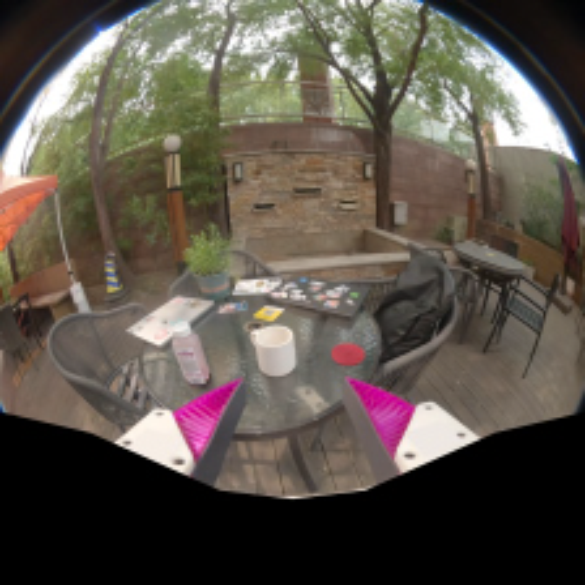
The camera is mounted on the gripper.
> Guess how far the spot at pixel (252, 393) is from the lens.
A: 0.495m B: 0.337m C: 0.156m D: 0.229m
A: 0.495m
